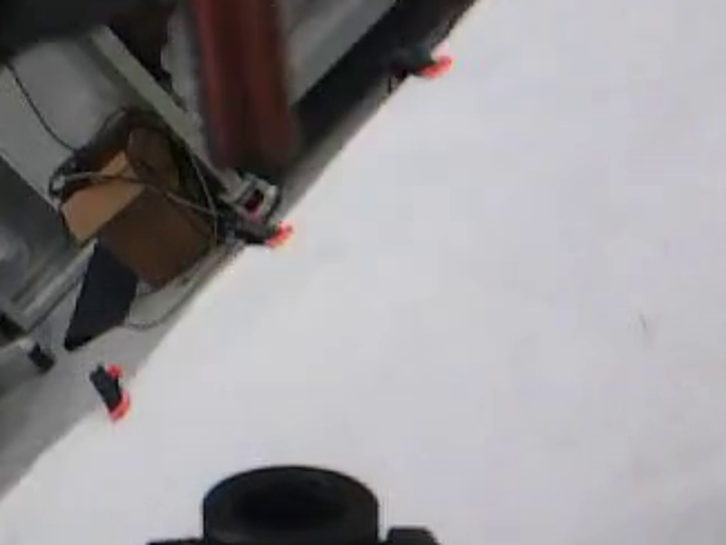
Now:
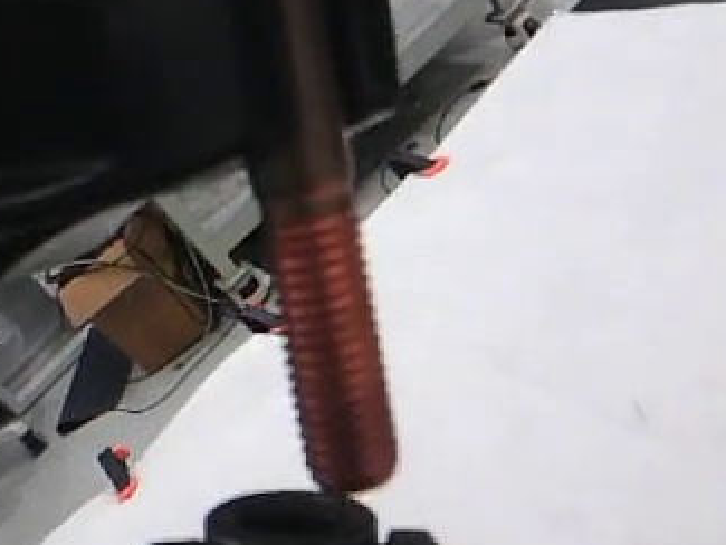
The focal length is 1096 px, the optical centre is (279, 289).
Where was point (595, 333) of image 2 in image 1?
[600, 246]
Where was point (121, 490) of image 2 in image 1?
[113, 409]
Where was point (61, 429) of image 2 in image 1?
[68, 345]
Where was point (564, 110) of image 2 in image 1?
[572, 6]
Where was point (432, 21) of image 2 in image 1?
out of view
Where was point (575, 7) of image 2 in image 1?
out of view
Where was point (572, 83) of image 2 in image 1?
out of view
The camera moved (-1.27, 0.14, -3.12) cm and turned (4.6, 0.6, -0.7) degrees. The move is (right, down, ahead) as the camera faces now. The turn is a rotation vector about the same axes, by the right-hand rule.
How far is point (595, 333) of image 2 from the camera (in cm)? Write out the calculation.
Same point in image 1: (600, 246)
Lens distortion: small
Without the rotation = (600, 246) rotated by (-4.6, -0.6, 0.7) degrees = (588, 338)
Shift in x = 588 - 595 = -7 px, too small to triangulate
Depth by eye ≈ 55.6 cm
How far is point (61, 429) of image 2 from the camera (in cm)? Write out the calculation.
Same point in image 1: (68, 345)
Lens distortion: small
Without the rotation = (68, 345) rotated by (-4.6, -0.6, 0.7) degrees = (53, 431)
Shift in x = 53 - 61 = -8 px, too small to triangulate
Depth by eye ≈ 274.2 cm
